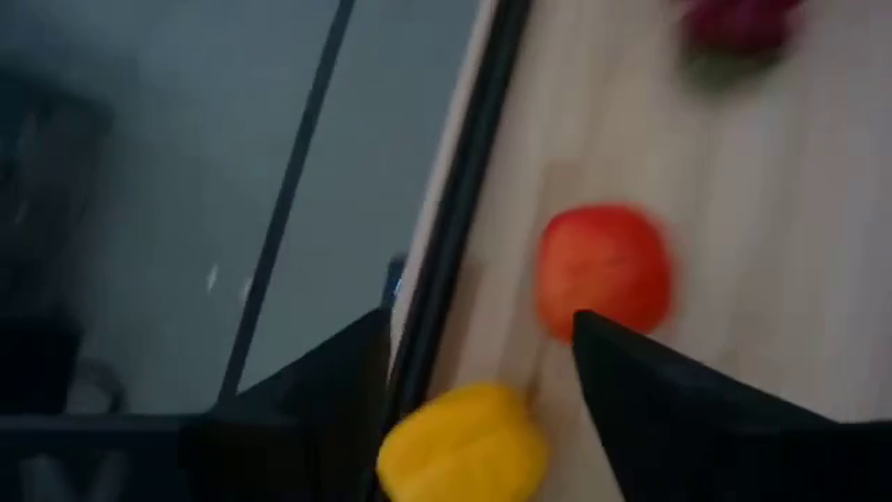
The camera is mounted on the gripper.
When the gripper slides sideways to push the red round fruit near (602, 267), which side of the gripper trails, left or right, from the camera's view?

left

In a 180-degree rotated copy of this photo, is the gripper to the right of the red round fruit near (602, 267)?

yes

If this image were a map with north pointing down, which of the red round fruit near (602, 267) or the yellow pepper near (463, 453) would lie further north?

the yellow pepper

